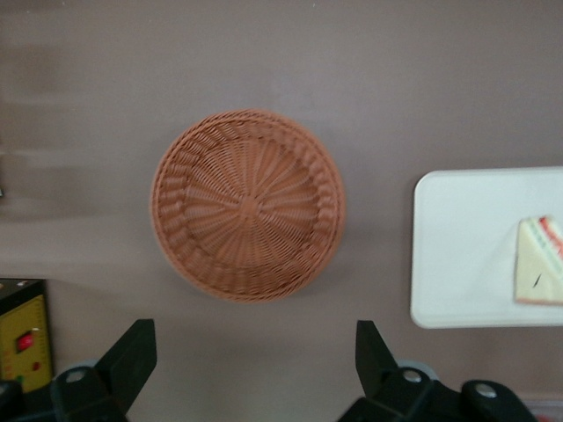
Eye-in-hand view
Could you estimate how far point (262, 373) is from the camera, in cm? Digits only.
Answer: 61.4
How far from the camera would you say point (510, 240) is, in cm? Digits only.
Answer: 56.1
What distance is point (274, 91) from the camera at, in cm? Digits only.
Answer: 53.6
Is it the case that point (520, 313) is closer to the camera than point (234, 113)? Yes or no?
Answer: No
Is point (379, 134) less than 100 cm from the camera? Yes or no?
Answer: Yes
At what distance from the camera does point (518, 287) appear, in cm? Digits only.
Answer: 57.3
